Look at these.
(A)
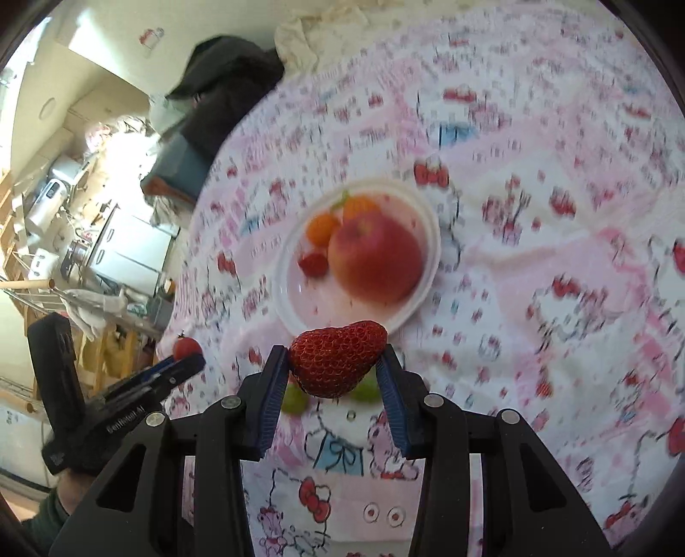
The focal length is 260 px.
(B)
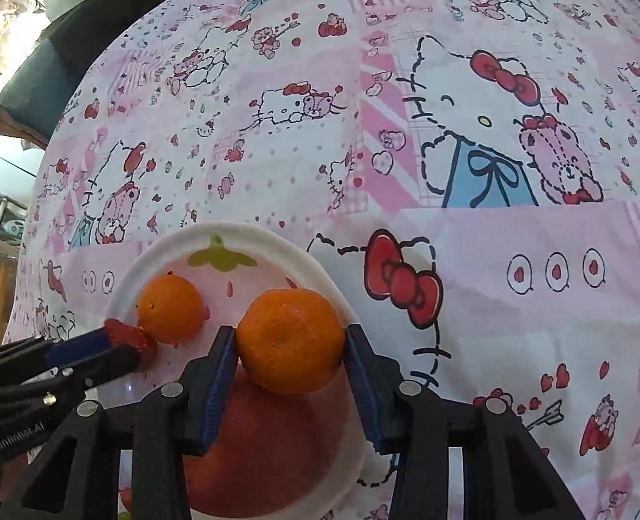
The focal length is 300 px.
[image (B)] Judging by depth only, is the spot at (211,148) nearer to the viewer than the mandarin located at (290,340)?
No
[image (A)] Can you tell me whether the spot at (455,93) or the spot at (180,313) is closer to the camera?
That would be the spot at (455,93).
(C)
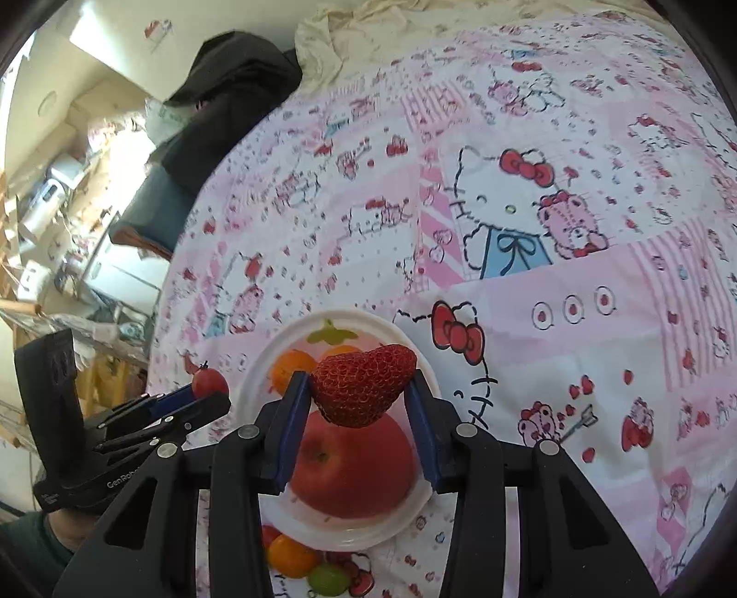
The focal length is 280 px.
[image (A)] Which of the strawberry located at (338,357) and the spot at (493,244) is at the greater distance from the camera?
I think the spot at (493,244).
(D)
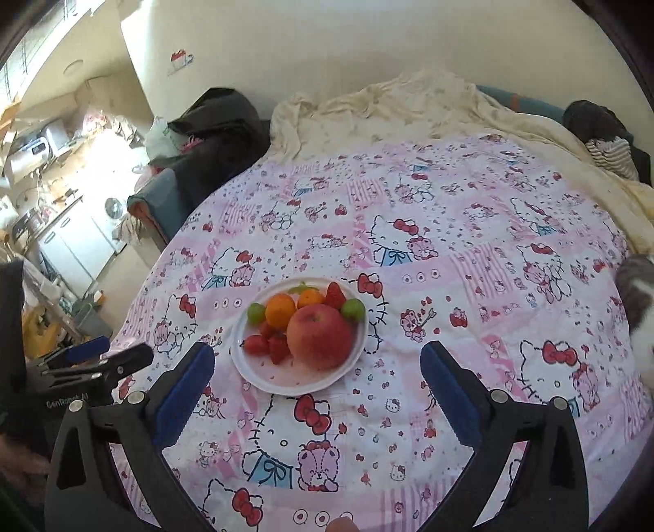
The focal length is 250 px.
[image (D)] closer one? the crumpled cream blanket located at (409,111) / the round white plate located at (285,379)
The round white plate is closer to the camera.
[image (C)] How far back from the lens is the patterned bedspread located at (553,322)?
About 0.143 m from the camera.
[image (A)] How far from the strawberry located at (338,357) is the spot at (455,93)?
About 0.377 m apart.
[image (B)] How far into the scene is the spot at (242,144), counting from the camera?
The camera is 0.195 m from the spot at (242,144).
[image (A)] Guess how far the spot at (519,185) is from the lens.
Roughly 0.187 m.
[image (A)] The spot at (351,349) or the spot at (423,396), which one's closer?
It's the spot at (423,396).
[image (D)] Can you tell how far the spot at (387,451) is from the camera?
That's 0.205 m.
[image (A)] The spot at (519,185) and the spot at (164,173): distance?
Looks like 0.664 m.
